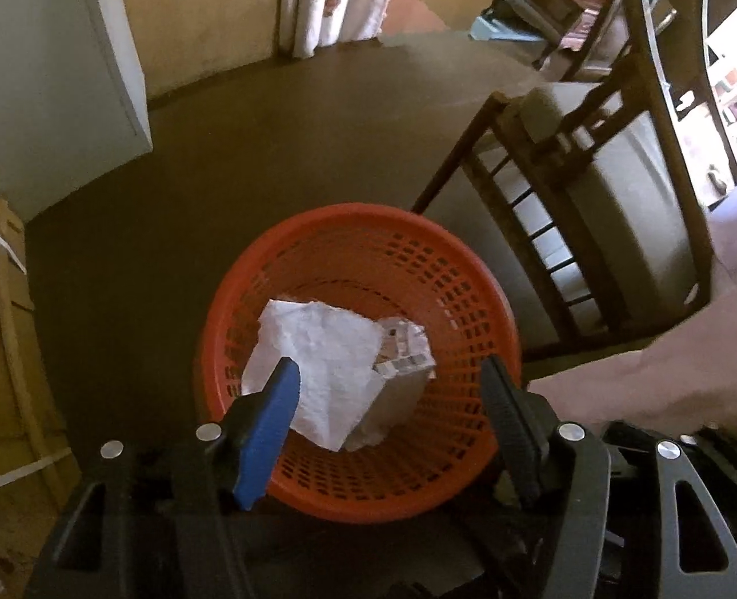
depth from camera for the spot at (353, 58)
112.3 cm
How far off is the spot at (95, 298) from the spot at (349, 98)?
95.9 cm
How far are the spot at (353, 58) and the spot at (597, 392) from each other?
136.4 cm
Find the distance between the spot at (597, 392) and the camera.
23.4 cm
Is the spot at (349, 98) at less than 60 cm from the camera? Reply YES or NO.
NO
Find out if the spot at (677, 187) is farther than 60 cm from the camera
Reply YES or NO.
NO
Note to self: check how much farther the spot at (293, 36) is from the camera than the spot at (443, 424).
77.4 cm
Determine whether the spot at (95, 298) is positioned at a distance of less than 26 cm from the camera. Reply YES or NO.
NO
